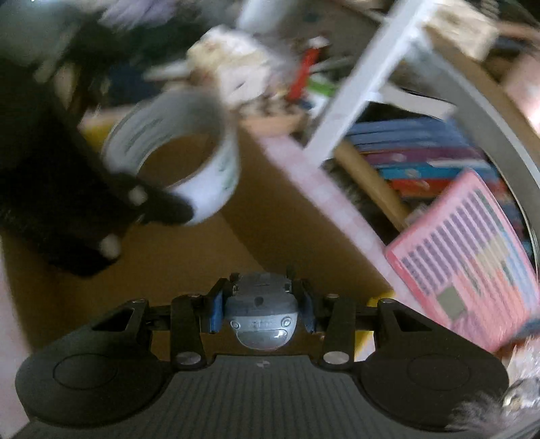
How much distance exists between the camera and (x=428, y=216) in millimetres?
336

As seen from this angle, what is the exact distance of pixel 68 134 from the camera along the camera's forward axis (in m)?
0.060

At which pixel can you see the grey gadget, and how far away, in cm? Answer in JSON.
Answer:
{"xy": [262, 316], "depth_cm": 11.1}

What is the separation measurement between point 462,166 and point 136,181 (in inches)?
18.36

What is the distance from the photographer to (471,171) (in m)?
0.293

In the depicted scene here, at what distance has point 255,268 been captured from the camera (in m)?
0.275

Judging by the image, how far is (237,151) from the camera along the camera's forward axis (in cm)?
23.5

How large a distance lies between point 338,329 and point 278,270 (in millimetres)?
185

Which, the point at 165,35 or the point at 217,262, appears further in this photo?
the point at 165,35

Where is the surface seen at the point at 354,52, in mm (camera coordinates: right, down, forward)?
(255, -472, 538)

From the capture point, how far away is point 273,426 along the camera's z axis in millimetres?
36

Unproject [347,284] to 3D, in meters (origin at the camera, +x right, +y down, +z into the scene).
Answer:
(0.070, 0.049, 0.195)

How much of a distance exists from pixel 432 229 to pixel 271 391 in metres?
0.396

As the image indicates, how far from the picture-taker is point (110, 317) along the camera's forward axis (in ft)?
0.233

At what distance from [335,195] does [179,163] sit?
271 mm

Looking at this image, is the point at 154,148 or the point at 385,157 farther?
the point at 385,157

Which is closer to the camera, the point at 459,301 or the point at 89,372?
the point at 89,372

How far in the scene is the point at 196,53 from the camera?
0.330 meters
